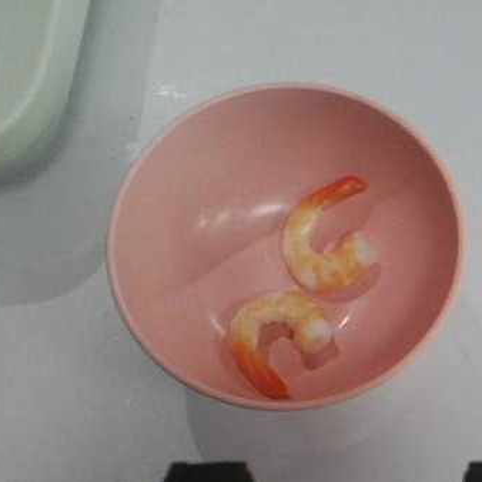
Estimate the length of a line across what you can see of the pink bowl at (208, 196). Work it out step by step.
Physical size ≈ 13.3 cm
Edge pixels: (107, 246), (462, 246)
Size in pixels = 462 - 107 = 355 px
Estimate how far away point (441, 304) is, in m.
0.260
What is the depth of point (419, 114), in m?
0.353
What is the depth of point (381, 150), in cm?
29.6
